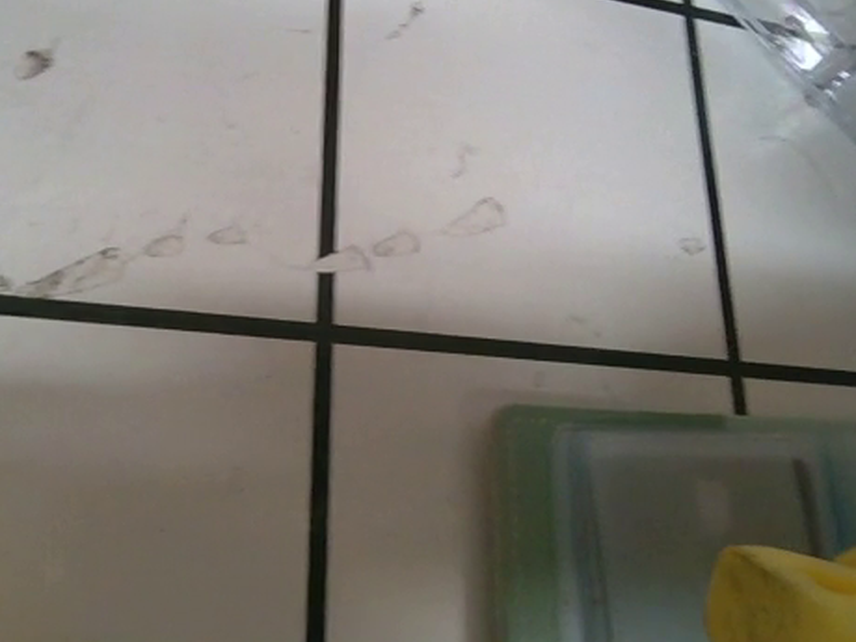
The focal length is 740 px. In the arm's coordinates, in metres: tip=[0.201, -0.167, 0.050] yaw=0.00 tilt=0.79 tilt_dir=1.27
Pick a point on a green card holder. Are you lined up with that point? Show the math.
Green card holder: pixel (637, 579)
Where the gripper would land if it went straight down: (275, 566)
Offset right in the image ≈ 0.072 m
Offset up in the image ≈ -0.004 m
Image right, in the arm's axes = (cos(yaw), sin(yaw)) = (cos(0.00), sin(0.00)) = (1.000, 0.000)
Image up, in the arm's axes = (-sin(yaw), cos(yaw)) = (0.000, 1.000)
Move = offset right × image right + offset up × image up = 0.072 × (1.000, 0.000) + (-0.004) × (0.000, 1.000) = (0.072, -0.004) m
New position = tip + move = (0.201, -0.167) + (0.072, -0.004) = (0.273, -0.171) m
Distance to move = √(0.072² + (-0.004)²) = 0.072 m
Lined up (within 0.02 m)? 0.072 ≥ 0.02, so no
